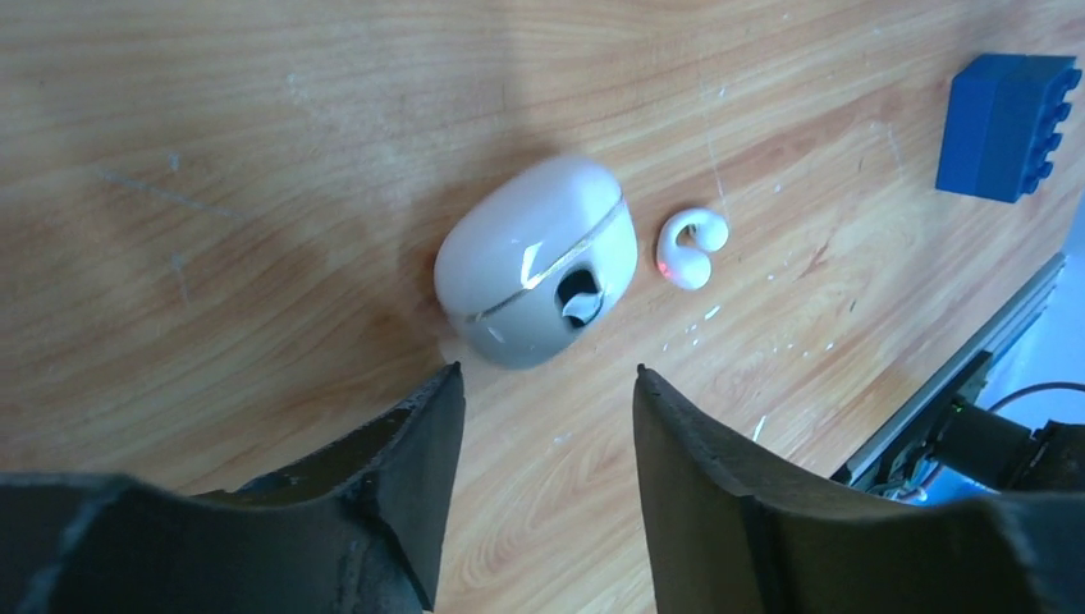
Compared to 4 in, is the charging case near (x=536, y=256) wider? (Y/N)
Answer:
N
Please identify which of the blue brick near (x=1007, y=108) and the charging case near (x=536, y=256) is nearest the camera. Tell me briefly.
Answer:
The charging case.
